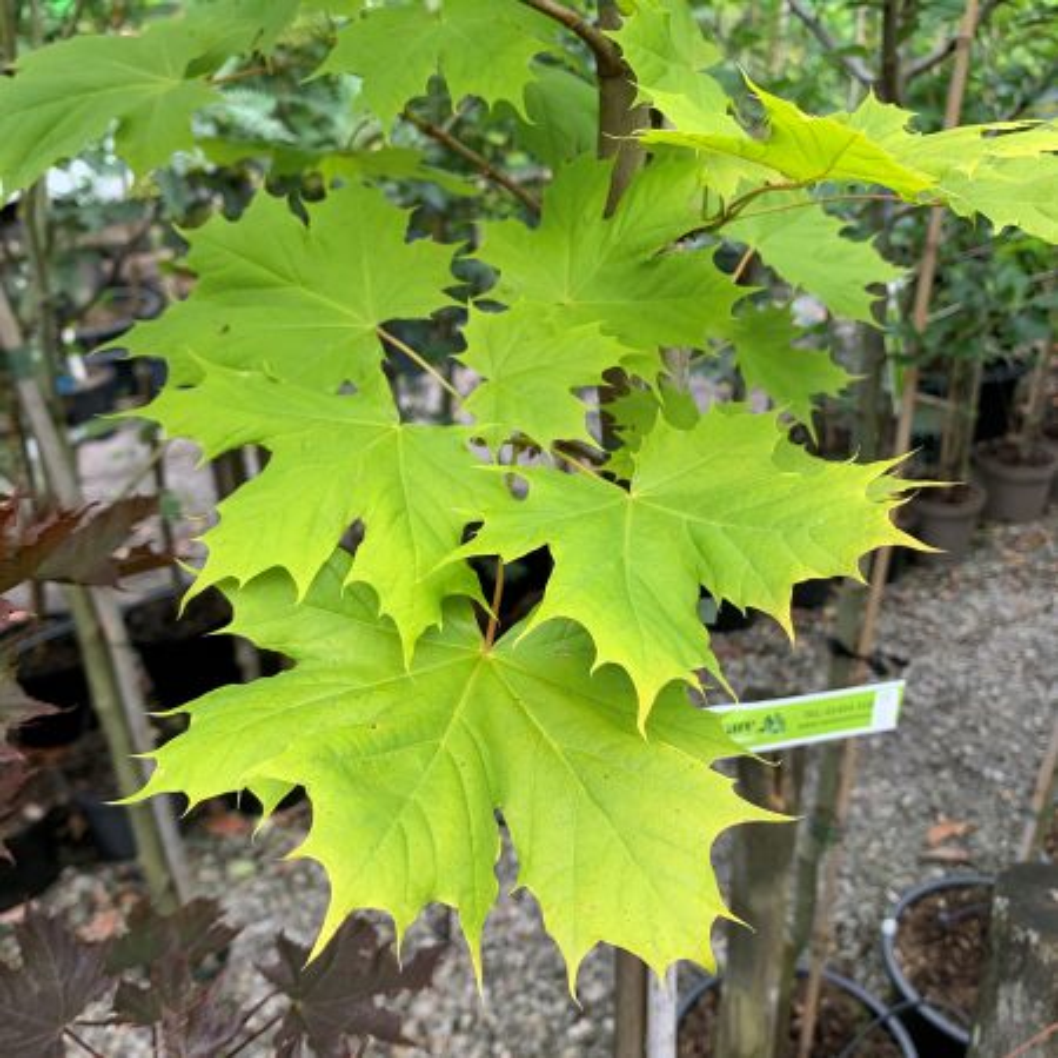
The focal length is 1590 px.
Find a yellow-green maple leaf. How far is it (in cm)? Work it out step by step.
Pixel: (464, 769)
Edges: (210, 694), (708, 854)
Size in the image = sqrt((708 - 210)^2 + (854 - 694)^2) = 523 px
Physical size ≈ 13.9 cm
Distance = focal length * physical size / size in the image = 1590 * 13.9 / 523 = 42.3 cm
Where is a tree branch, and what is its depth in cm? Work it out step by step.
Pixel: (473, 161)
Edges: (405, 111), (539, 208)
Size in the image = sqrt((539 - 405)^2 + (208 - 111)^2) = 165 px
Physical size ≈ 5.6 cm
Distance = focal length * physical size / size in the image = 1590 * 5.6 / 165 = 54.0 cm
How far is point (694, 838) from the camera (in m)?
0.417
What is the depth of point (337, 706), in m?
0.432
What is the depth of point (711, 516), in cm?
43.1
